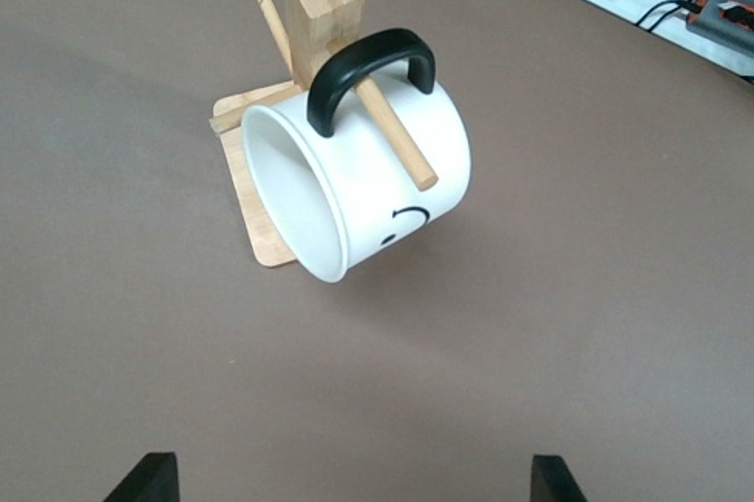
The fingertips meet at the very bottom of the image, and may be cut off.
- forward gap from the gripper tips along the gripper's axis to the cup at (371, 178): 117 millimetres
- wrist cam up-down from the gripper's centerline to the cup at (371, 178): 90 millimetres up
